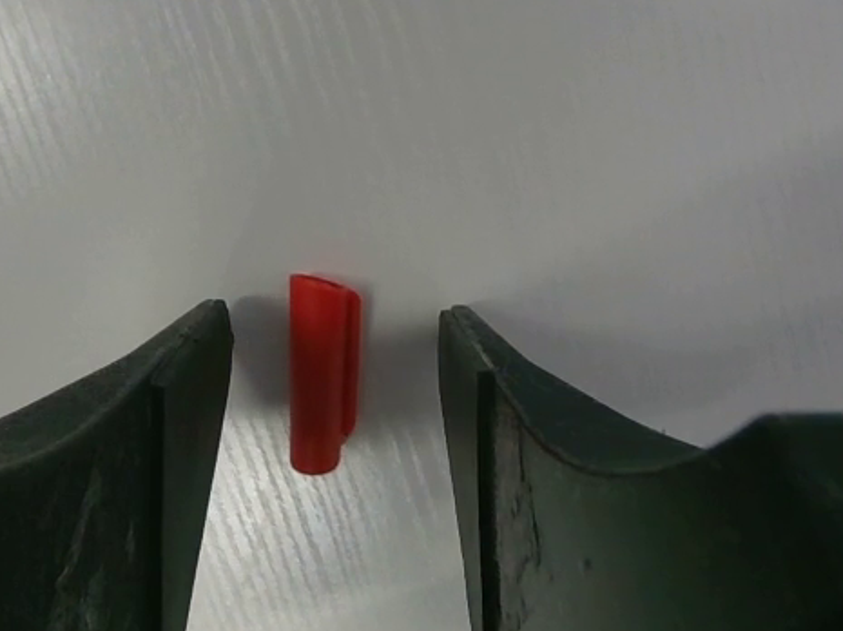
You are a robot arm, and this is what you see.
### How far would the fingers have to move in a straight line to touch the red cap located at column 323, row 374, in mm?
14

